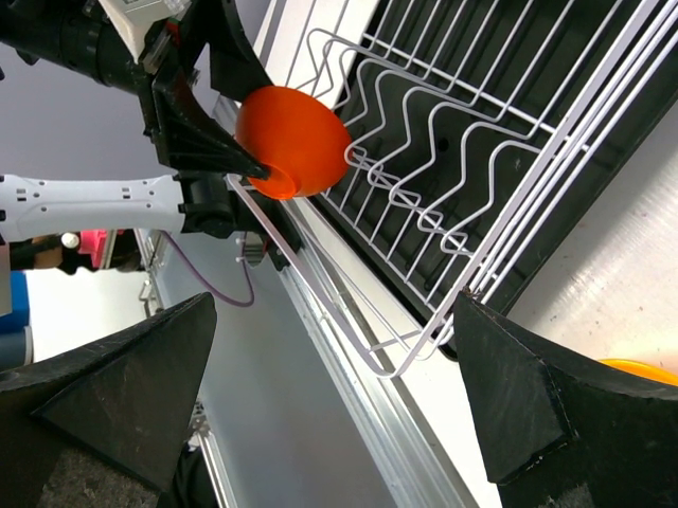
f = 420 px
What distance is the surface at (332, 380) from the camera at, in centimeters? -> 55.6cm
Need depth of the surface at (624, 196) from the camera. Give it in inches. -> 12.0in
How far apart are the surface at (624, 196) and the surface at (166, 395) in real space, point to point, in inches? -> 13.0in
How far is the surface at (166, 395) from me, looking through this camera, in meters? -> 0.111m
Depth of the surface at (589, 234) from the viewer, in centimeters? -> 32.3cm
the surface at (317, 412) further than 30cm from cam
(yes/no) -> yes
